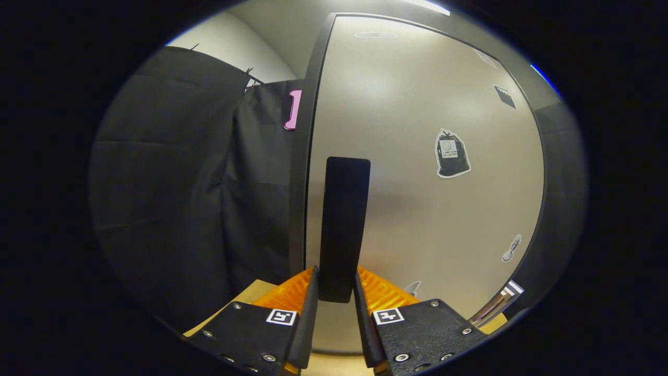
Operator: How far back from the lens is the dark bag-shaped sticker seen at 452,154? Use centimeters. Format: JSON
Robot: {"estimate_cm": 12.9}
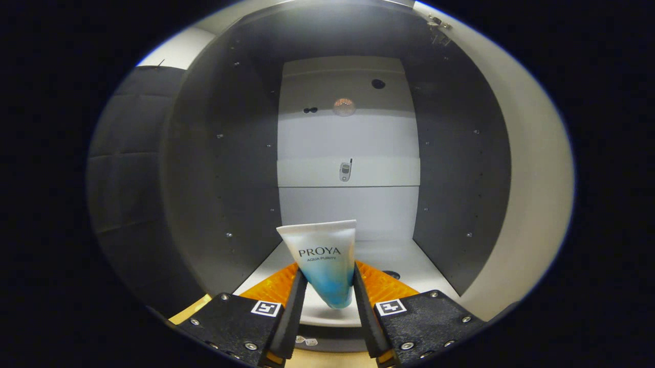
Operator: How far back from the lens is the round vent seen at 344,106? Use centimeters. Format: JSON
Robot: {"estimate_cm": 35.9}
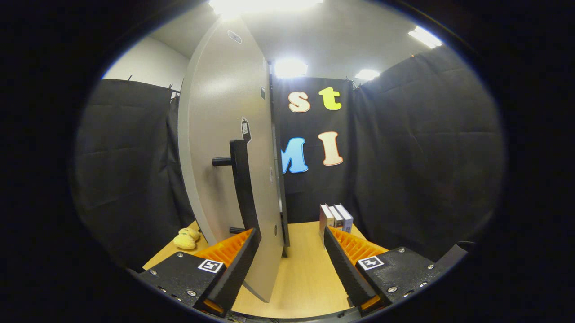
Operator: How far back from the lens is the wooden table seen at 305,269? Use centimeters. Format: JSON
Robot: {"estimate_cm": 47.5}
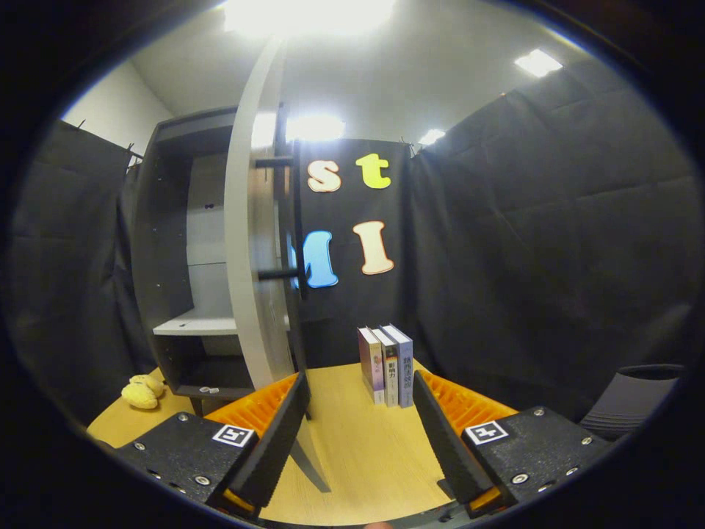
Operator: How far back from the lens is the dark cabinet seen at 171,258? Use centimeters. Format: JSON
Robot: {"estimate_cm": 55.7}
